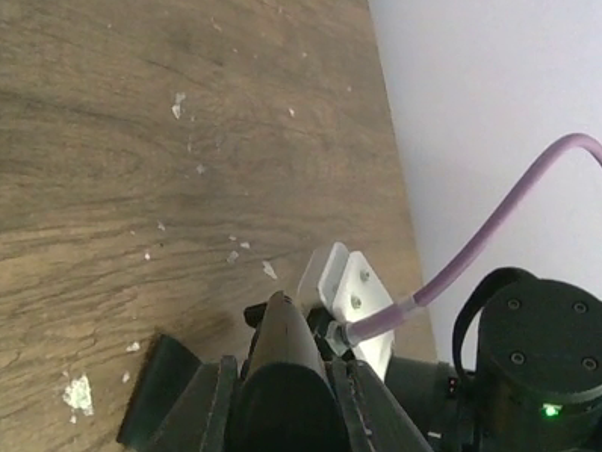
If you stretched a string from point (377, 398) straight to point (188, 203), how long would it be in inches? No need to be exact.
13 in
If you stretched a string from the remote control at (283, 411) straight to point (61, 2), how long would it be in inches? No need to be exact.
12 in
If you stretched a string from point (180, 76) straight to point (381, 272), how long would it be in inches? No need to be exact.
15 in
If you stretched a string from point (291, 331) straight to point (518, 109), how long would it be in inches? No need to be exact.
31 in
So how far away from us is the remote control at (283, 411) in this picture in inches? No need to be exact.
3 in
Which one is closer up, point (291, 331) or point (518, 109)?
Point (291, 331)
